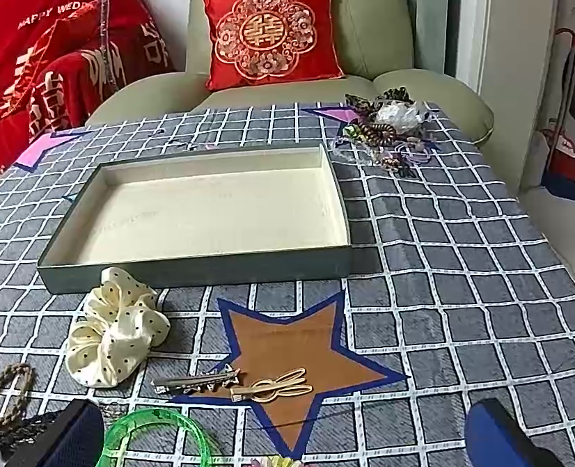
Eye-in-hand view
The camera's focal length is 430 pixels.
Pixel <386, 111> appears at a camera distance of 0.59 meters.
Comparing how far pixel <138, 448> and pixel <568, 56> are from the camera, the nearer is pixel <138, 448>.
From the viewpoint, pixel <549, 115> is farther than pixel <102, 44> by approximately 0.37 meters.
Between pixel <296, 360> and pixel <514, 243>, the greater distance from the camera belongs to pixel <514, 243>.
